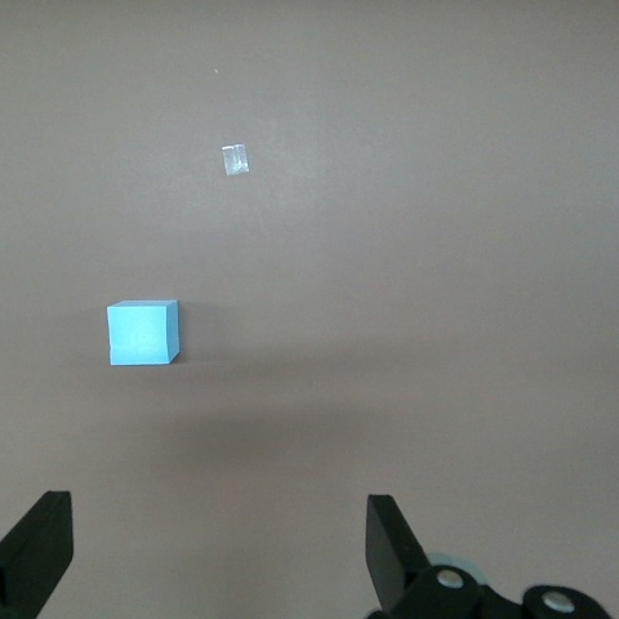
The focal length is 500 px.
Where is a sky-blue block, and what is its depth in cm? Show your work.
Position in the image: (143, 328)
Edge pixels: (142, 300), (144, 363)
Size in pixels = √((144 − 142)² + (363 − 300)²) = 63 px
Real size ≈ 6.5 cm
Depth = focal length × real size ÷ size in pixels = 500 × 6.5 ÷ 63 = 51.6 cm
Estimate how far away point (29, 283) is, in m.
0.559
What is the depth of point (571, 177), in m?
0.525
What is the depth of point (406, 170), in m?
0.528
